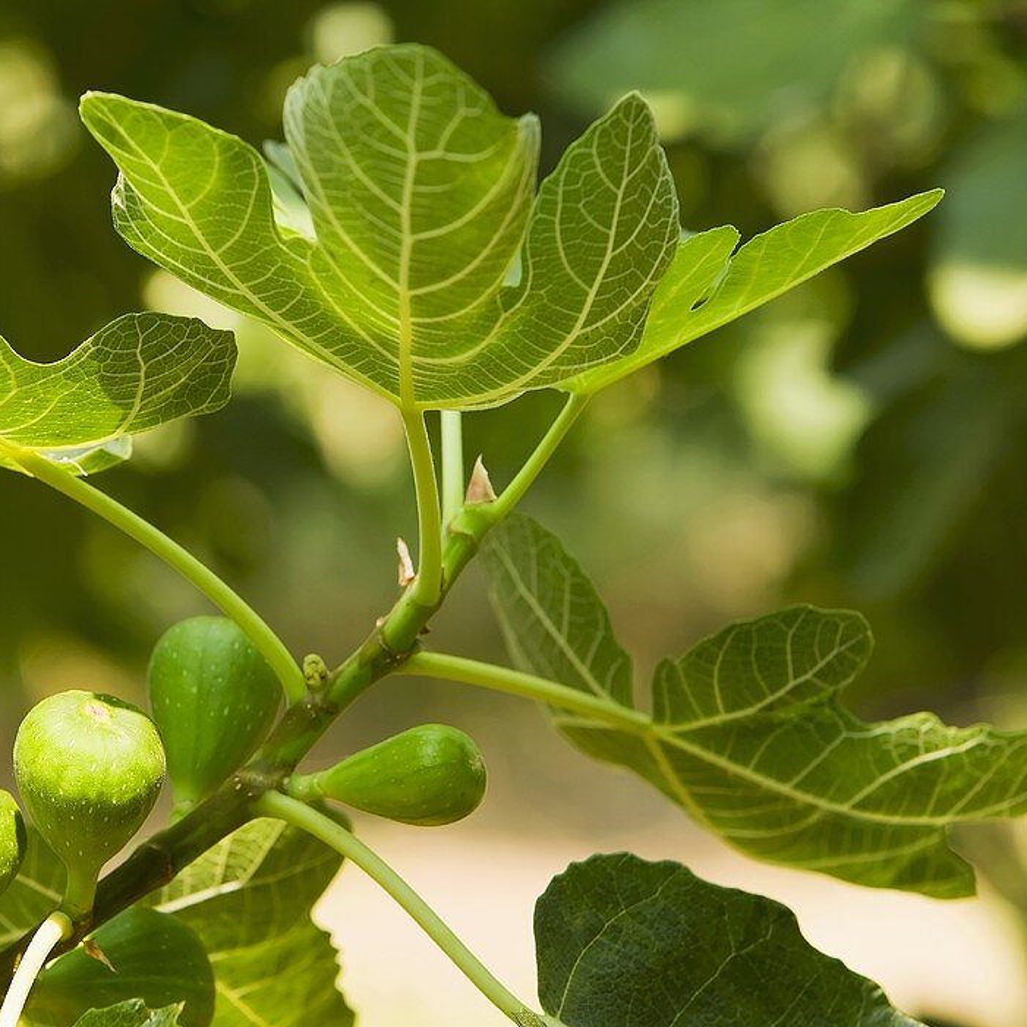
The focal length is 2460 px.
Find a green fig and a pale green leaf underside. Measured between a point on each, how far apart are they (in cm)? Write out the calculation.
Green fig: at (87, 781), depth ~ 51.8 cm
Pale green leaf underside: at (406, 229), depth ~ 47.3 cm
Gap across the image ~ 12.8 cm
Depth gap = 51.8 - 47.3 = 4.5 cm
Total distance = sqrt(gap across the image**2 + depth gap**2) = sqrt(12.8**2 + 4.5**2) = 13.6 cm
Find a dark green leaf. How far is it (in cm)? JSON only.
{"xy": [774, 731], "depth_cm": 62.8}
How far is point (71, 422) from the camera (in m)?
0.535
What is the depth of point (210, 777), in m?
0.565
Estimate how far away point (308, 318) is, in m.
0.513
